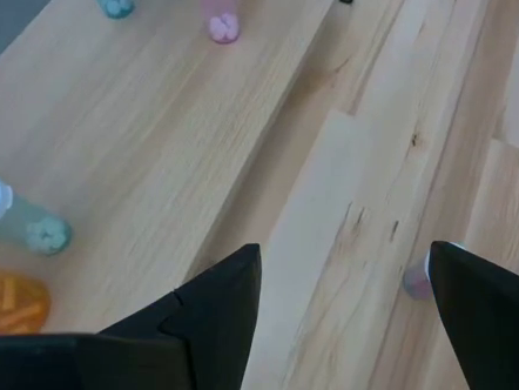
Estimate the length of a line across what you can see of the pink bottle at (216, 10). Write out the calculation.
Actual size ≈ 2.2 cm
Opposite edges: (203, 11), (236, 9)
Size in pixels = sqrt((236 - 203)^2 + (11 - 9)^2) = 33 px
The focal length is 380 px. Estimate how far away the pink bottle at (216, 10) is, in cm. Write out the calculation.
Depth = focal length * actual size / size in pixels = 380 * 2.2 / 33 = 25.3 cm
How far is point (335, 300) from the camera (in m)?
0.258
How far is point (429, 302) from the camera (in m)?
0.260
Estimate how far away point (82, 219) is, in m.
0.226
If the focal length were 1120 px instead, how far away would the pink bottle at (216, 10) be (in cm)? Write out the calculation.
Depth = focal length * actual size / size in pixels = 1120 * 2.2 / 33 = 74.7 cm
